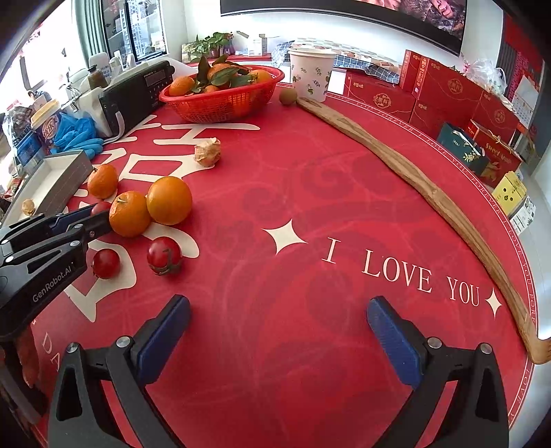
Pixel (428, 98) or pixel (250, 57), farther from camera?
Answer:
pixel (250, 57)
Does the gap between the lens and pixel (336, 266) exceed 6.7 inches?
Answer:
no
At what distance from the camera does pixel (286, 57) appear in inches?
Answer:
about 39.7 inches
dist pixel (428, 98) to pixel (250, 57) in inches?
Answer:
about 49.3 inches
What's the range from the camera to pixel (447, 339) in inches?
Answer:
about 3.7 inches
